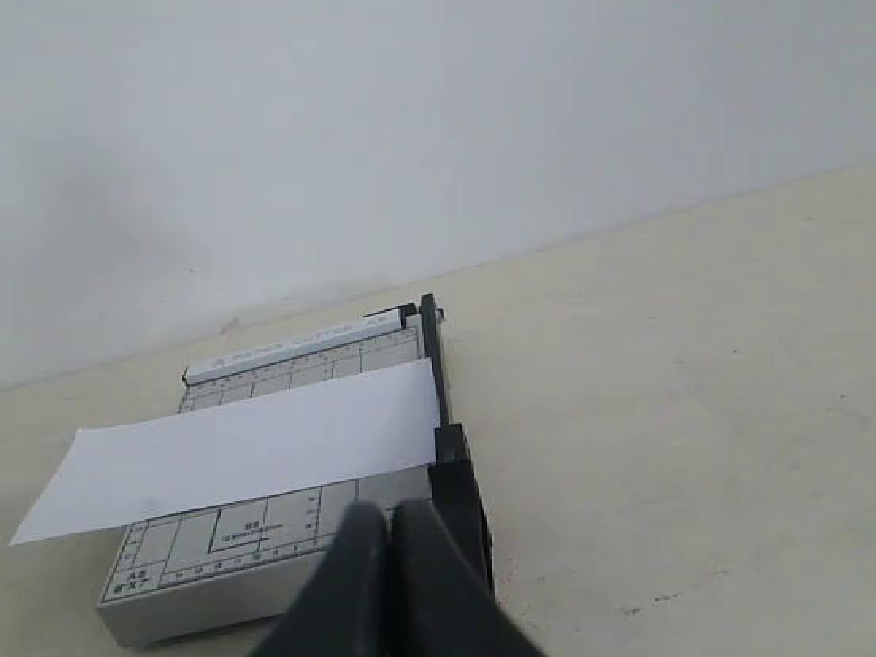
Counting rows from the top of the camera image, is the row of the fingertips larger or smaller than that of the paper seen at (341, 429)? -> larger
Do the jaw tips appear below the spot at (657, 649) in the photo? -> no
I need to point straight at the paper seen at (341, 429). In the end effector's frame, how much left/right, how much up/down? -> 25 millimetres left, 135 millimetres down
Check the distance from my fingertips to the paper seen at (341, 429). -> 342 millimetres
